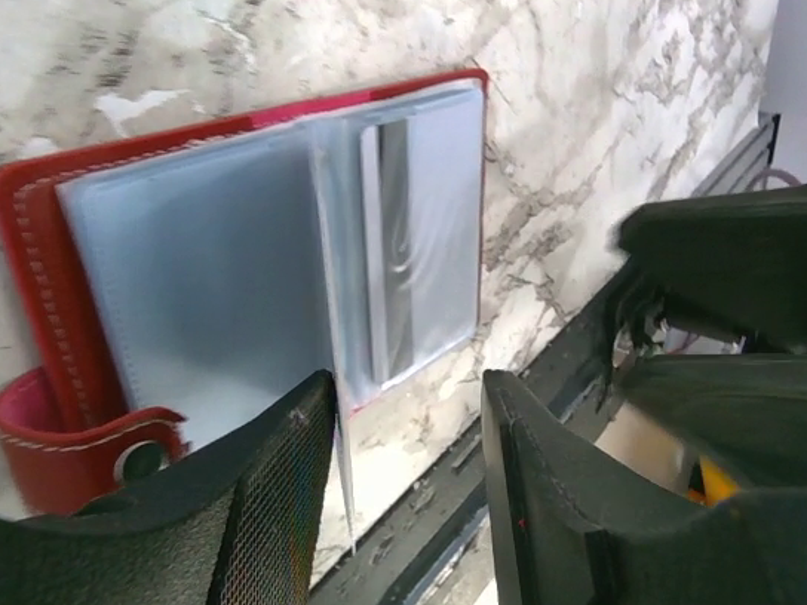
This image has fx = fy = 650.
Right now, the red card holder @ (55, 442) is 7 cm from the gripper tips.
